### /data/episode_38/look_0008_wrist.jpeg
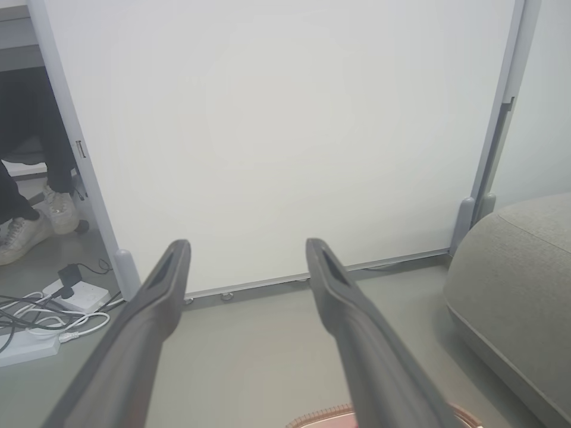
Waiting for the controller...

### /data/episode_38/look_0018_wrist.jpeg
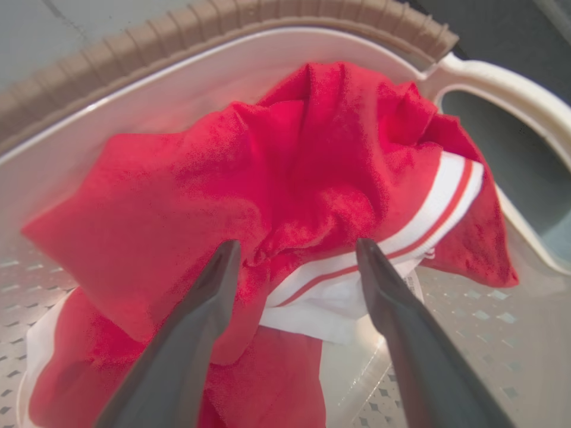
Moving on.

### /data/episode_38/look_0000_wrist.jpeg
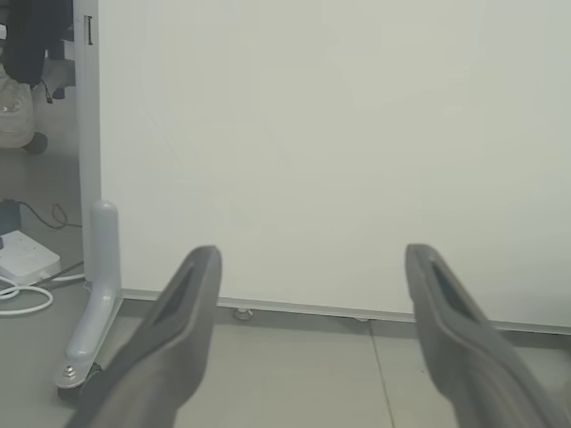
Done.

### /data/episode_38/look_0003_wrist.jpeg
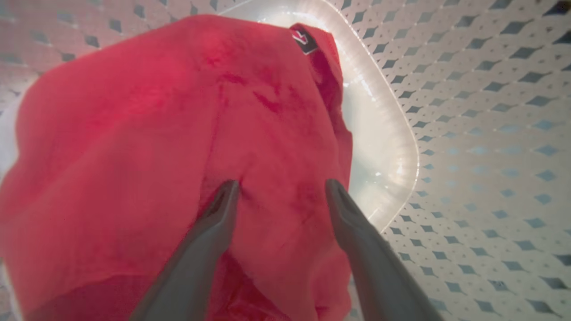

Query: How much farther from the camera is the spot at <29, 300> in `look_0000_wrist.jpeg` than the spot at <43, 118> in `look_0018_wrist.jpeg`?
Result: 75.9 centimeters
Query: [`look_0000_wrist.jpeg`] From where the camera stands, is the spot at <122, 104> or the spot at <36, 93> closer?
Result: the spot at <122, 104>
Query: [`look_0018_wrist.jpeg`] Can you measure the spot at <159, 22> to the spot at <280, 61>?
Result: 4.7 centimeters
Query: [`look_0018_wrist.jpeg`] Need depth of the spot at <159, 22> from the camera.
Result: 10.5 centimeters
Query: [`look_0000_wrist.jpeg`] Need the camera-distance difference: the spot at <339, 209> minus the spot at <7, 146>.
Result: -53.1 centimeters
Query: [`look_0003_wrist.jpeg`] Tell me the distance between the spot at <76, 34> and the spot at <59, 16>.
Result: 1.3 centimeters
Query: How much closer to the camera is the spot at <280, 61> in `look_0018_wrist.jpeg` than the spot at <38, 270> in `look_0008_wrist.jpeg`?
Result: 87.2 centimeters
